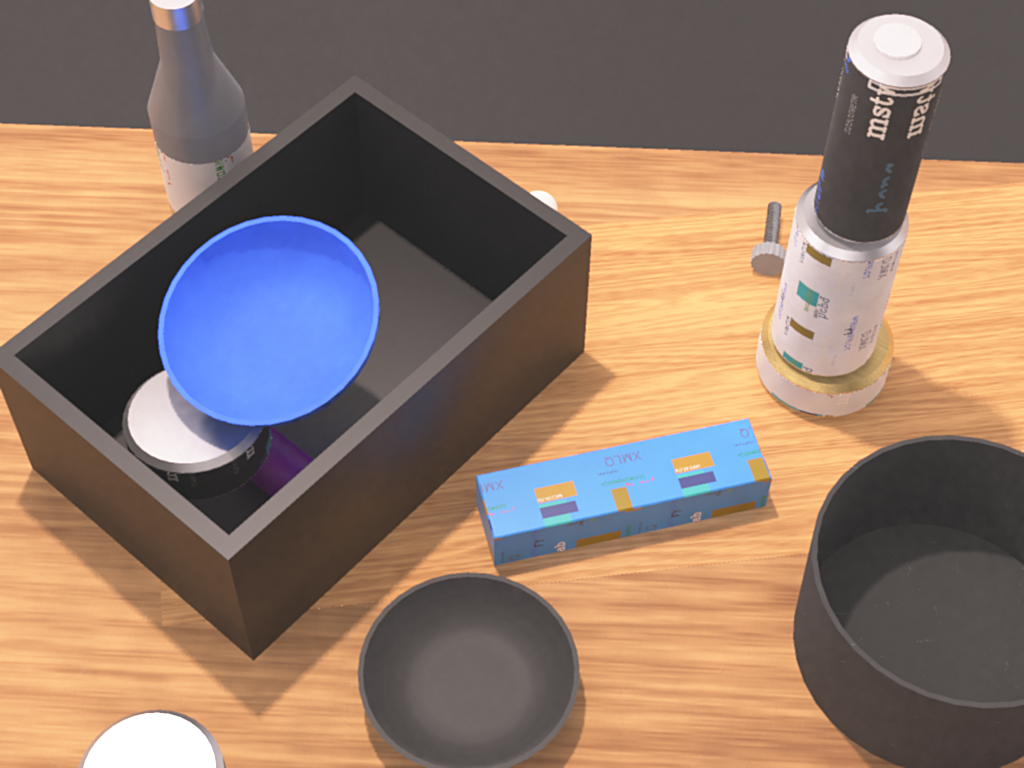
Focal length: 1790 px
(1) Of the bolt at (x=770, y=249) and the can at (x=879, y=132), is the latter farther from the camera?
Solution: No
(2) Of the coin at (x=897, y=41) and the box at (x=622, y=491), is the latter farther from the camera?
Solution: Yes
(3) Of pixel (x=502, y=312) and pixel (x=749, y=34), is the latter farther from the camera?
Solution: Yes
